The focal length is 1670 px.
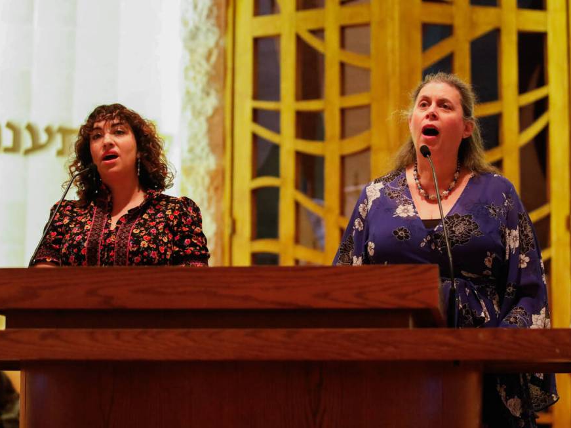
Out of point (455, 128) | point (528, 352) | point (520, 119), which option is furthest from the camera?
point (520, 119)

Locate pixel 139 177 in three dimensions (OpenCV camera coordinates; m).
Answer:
(-0.47, -0.12, 5.36)

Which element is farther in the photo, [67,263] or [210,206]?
[210,206]

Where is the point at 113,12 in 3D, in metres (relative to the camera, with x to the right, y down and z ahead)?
(-0.88, -1.03, 8.51)

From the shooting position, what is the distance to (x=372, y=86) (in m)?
7.74

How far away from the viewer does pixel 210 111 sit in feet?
26.6

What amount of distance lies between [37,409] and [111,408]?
0.52ft

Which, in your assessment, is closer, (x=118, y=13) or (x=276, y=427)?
(x=276, y=427)

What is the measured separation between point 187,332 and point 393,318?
0.36m

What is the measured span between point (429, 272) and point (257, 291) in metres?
0.31

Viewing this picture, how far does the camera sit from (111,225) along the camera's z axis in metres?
5.10

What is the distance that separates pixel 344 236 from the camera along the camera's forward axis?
16.1 ft

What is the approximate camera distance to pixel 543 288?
4394 millimetres

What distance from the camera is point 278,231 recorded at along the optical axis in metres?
8.00

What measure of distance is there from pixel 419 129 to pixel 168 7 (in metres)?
3.88

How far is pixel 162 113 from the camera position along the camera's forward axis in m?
8.28

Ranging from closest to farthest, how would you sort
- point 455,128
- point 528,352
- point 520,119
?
point 528,352
point 455,128
point 520,119

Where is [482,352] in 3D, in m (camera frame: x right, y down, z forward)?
(0.33, 0.23, 2.82)

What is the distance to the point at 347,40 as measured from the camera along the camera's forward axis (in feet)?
26.2

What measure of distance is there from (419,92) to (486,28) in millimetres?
2941

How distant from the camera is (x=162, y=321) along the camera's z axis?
307 cm

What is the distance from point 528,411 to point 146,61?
465 centimetres
